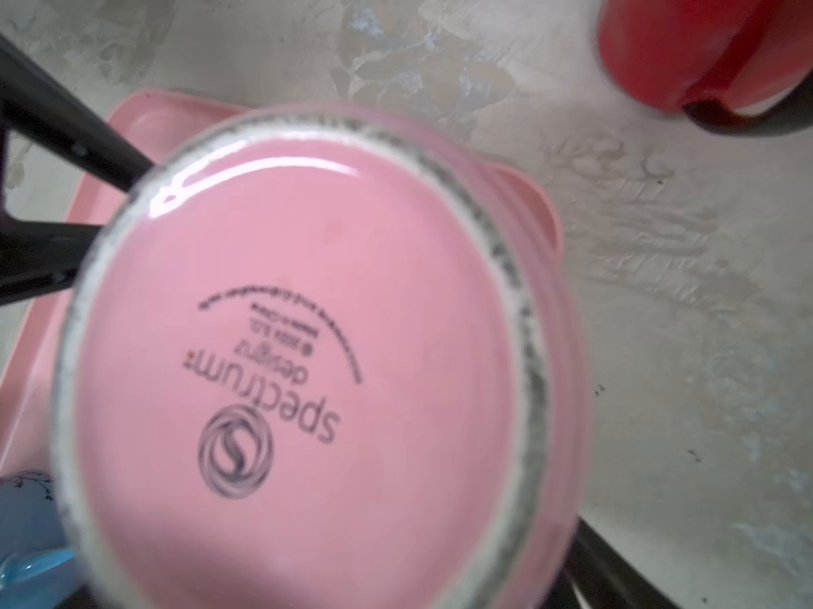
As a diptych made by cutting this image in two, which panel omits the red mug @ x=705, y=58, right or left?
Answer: left
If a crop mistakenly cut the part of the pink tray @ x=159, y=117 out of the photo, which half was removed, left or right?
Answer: left
